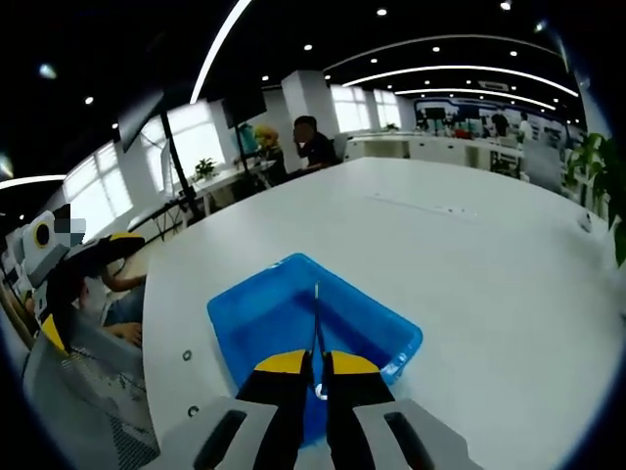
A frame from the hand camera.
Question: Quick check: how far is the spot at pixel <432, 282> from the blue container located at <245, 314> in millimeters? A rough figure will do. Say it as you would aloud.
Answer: Two hundred twenty-five millimetres.

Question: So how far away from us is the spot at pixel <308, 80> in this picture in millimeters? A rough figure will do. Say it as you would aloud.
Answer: Two thousand nine hundred eighty-four millimetres.

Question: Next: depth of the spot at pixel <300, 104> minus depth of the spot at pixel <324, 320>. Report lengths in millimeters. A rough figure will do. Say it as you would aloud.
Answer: Three thousand twelve millimetres.

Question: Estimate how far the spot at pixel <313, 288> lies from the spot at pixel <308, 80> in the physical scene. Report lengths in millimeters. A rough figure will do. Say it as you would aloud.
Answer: Four thousand three hundred seventeen millimetres.

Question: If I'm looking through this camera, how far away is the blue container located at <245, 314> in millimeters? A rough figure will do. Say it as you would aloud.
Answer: Two hundred seventeen millimetres.

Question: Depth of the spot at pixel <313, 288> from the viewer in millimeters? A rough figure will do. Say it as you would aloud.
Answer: Two hundred thirty-four millimetres.

